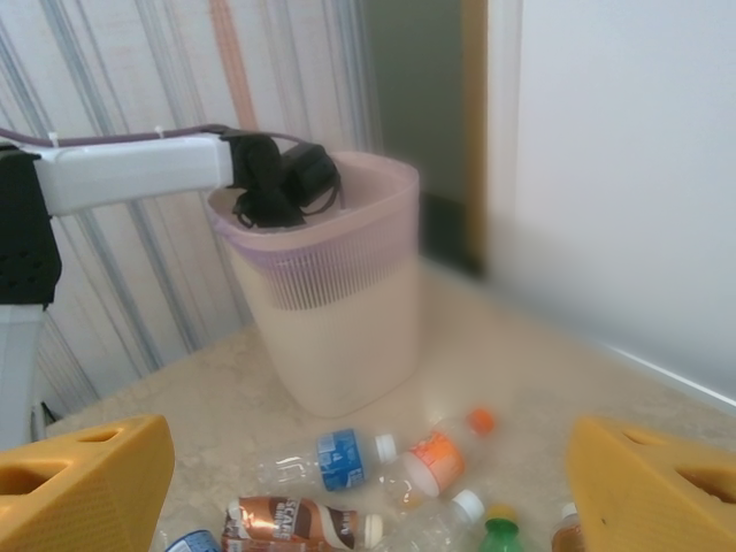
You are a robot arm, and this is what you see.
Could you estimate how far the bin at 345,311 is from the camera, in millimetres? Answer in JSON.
{"answer_mm": 545}
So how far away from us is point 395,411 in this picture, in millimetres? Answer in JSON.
{"answer_mm": 633}
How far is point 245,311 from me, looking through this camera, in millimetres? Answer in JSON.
{"answer_mm": 928}
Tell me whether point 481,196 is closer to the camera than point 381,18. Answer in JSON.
{"answer": true}
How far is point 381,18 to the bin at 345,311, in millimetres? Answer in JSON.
{"answer_mm": 2843}
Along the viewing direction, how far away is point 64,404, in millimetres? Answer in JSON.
{"answer_mm": 770}
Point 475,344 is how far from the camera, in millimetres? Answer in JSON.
{"answer_mm": 730}
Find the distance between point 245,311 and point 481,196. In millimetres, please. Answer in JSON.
{"answer_mm": 526}
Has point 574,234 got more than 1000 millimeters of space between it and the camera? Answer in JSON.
{"answer": false}
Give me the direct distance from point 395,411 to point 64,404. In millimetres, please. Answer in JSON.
{"answer_mm": 575}
